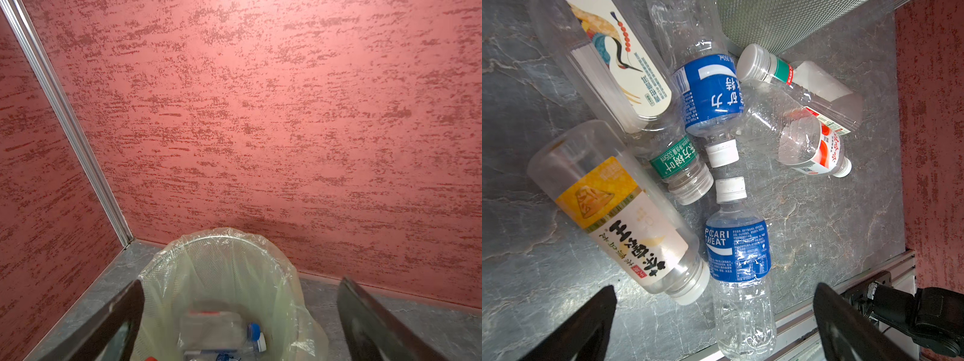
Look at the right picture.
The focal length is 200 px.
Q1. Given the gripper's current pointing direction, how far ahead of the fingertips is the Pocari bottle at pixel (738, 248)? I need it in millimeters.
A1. 76 mm

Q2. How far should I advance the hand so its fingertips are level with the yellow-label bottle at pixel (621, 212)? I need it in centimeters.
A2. 4.9 cm

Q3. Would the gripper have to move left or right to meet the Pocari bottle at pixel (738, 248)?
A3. right

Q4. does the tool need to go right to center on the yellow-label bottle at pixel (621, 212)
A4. no

